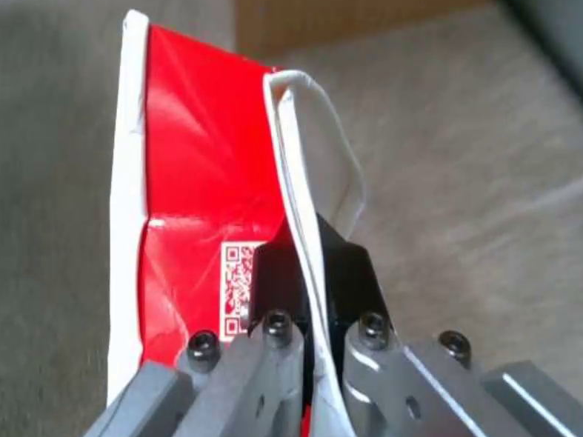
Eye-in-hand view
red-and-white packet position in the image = (201, 215)
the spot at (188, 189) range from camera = 14.8 cm
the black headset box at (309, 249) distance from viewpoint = black headset box not found
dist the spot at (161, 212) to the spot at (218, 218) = 2.4 cm
